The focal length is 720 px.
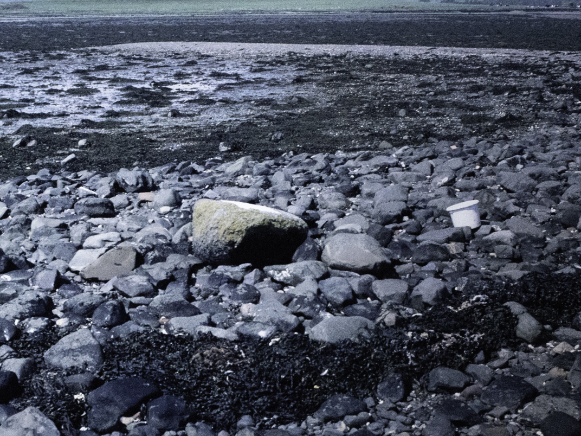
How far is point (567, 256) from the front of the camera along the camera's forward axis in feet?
19.7

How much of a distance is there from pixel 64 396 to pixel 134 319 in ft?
3.68

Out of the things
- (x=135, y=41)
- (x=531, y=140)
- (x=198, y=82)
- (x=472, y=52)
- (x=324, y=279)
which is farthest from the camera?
(x=135, y=41)

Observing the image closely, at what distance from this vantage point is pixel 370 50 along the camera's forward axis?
2850 cm

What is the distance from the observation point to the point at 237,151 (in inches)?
421

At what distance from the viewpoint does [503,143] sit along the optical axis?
9719 millimetres

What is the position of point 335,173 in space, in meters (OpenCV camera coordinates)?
(0.54, -0.53, 8.76)

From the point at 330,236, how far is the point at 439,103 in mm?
9526

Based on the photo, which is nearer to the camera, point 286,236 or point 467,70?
point 286,236

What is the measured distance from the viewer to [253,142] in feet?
37.5

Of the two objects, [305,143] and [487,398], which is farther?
[305,143]

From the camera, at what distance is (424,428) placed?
12.4 feet

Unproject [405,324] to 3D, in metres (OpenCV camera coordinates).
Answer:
(0.78, 0.73, 4.91)

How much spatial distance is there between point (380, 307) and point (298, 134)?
7.03 metres

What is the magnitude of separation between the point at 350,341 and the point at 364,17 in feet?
199

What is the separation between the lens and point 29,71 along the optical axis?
23500mm

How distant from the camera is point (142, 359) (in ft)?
14.8

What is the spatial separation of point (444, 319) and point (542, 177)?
360cm

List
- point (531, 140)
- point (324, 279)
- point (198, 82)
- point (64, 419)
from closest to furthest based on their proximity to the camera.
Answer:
point (64, 419) < point (324, 279) < point (531, 140) < point (198, 82)

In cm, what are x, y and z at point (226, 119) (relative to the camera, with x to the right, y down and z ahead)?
(-120, -182, 1370)

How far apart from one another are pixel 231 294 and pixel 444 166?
407 centimetres

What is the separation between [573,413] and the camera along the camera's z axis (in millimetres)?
3791

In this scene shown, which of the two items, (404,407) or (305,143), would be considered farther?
(305,143)
